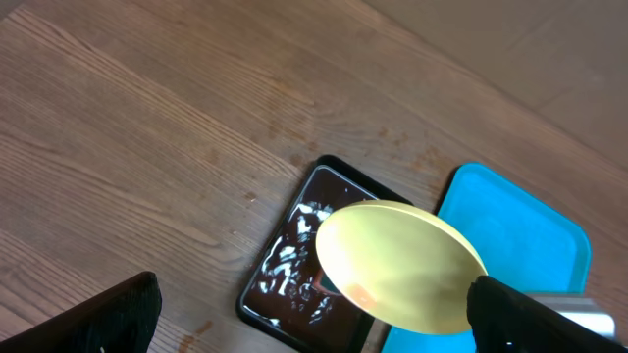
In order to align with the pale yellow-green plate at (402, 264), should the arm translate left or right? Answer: right
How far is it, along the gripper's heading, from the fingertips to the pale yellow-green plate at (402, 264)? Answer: about 19.2 centimetres
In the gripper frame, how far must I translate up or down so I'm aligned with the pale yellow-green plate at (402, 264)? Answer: down 15.9 centimetres
